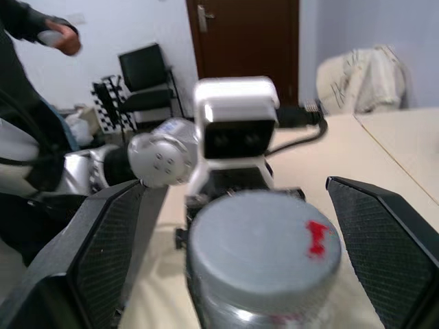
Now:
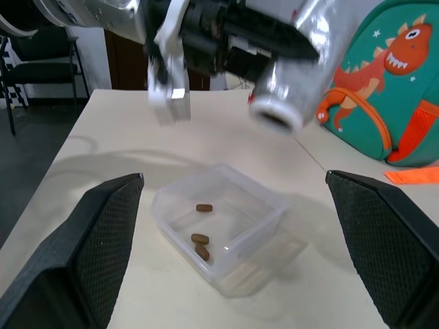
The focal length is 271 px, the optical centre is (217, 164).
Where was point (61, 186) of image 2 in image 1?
[168, 244]
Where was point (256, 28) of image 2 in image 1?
moved
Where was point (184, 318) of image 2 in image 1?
out of view
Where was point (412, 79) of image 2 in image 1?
out of view
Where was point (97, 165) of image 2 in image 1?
hidden
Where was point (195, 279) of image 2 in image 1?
out of view
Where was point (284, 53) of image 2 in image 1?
moved
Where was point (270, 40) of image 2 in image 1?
moved
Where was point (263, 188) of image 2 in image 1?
hidden
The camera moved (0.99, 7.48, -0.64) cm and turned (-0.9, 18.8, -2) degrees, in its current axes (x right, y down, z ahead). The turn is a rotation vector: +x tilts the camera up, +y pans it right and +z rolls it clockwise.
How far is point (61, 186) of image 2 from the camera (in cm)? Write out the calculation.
Match in image 1: (168, 244)
Lens distortion: small
With the camera's turn undone = (168, 244) rotated by (0.9, -18.8, 2) degrees = (64, 246)
Shift in y = 246 - 186 = 60 px
Pixels from centre = 246 - 164 = 82 px
Depth = (focal length * move down - pixels from centre * move ahead) / shift = (271 * 7.48 - 82 * (-0.64)) / 60 = (2027.08 - (-52.48)) / 60 = 2079.56 / 60 = 34.7 cm
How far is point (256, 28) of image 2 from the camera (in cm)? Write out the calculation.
Match in image 1: it moved, so can't triangulate
Depth by eye ~ 17.9 cm
